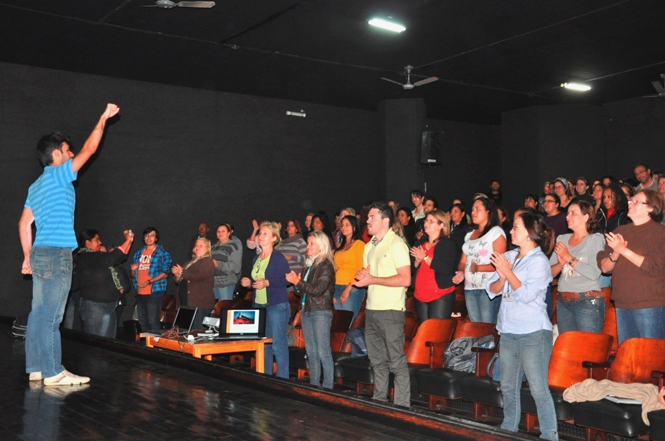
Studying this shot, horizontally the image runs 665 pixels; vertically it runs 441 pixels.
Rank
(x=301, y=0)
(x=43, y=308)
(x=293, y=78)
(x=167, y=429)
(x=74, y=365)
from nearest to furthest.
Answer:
(x=167, y=429) < (x=43, y=308) < (x=74, y=365) < (x=301, y=0) < (x=293, y=78)

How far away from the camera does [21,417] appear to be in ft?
11.1

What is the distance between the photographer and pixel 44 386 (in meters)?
4.06

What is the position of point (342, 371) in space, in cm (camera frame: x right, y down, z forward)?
(9, 129, 550)

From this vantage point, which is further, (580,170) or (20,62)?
(580,170)

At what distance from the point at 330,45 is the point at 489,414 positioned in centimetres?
508

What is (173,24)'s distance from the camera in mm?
7293

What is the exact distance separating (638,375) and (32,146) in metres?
7.94

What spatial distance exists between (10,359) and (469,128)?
995cm

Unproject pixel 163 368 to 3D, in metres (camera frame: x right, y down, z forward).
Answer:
(-1.23, 1.08, 4.72)

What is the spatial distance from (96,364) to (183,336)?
947 millimetres

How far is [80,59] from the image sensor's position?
28.2 ft

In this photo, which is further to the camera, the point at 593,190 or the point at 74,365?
the point at 593,190

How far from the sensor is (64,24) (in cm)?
730

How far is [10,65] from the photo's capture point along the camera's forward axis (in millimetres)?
8703

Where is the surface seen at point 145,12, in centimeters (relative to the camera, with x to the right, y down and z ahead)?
(-199, -222, 691)

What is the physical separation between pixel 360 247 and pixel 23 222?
325 centimetres

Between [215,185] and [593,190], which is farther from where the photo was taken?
[215,185]

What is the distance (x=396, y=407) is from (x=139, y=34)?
19.6ft

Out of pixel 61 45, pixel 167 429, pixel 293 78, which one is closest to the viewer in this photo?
pixel 167 429

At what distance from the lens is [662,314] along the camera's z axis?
4055 millimetres

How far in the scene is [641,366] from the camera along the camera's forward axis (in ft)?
12.8

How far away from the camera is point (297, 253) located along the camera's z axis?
779 cm
